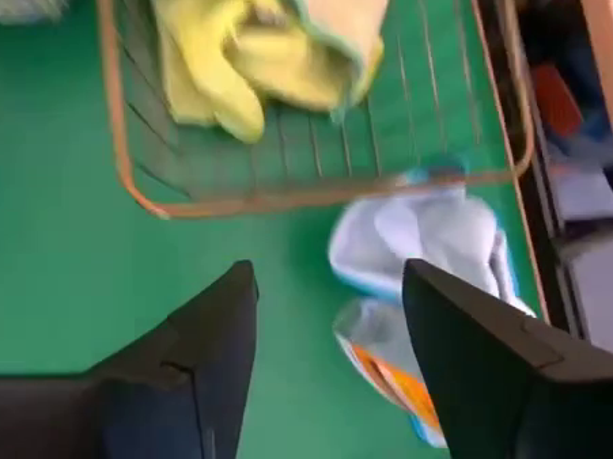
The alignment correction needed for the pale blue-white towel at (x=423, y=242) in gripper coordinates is 7.1 centimetres to the right and 5.3 centimetres down.
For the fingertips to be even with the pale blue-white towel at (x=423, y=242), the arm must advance 14.7 centimetres.
